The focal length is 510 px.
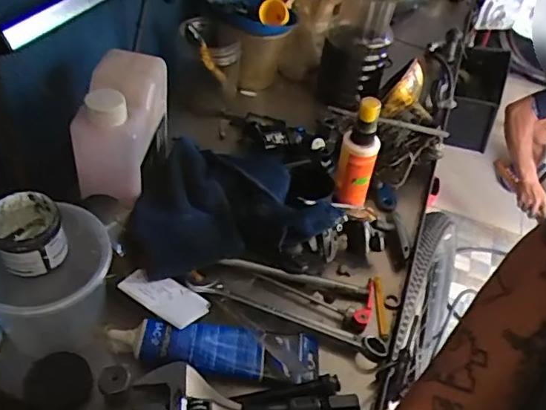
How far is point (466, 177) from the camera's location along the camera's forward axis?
207.2 cm

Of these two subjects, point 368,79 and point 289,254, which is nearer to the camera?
point 289,254

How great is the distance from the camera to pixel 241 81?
0.813 meters

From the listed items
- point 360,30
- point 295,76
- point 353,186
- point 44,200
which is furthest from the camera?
point 295,76

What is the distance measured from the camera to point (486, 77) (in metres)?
1.336

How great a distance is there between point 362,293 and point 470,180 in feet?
5.508

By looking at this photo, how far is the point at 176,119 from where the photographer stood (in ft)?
2.338

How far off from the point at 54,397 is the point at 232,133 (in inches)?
16.83

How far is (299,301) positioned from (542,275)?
0.267 meters

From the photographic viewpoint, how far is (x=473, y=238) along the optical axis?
191.1 cm

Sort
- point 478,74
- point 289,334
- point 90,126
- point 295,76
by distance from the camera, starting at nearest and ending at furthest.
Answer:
point 90,126 < point 289,334 < point 295,76 < point 478,74

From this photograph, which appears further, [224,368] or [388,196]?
[388,196]

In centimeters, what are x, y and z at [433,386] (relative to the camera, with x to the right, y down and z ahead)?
(10.2, 11.5, 32.7)

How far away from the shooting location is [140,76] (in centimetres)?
51.1

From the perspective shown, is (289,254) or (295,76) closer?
(289,254)

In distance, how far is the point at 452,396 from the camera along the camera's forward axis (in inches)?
12.65

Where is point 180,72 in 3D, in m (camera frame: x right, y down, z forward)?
(-0.132, -0.190, 0.737)

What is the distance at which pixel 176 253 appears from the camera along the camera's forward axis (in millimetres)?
527

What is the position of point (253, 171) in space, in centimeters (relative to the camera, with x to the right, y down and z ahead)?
(-2.3, -3.9, 59.1)

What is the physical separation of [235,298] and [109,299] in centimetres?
12.6

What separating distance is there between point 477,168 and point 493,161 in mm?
67

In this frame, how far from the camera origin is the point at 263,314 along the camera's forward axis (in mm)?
525

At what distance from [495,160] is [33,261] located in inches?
78.34
